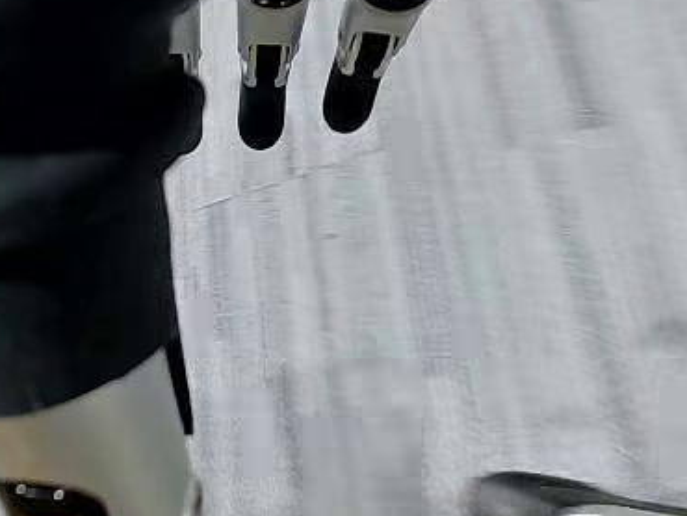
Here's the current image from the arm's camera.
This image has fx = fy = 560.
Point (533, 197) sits 60.1 cm from the camera.
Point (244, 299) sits 70.7 cm from the camera.
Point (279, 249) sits 70.3 cm from the camera.
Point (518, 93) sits 62.6 cm from the camera.
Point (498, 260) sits 60.3 cm from the camera.
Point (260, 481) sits 64.6 cm from the camera.
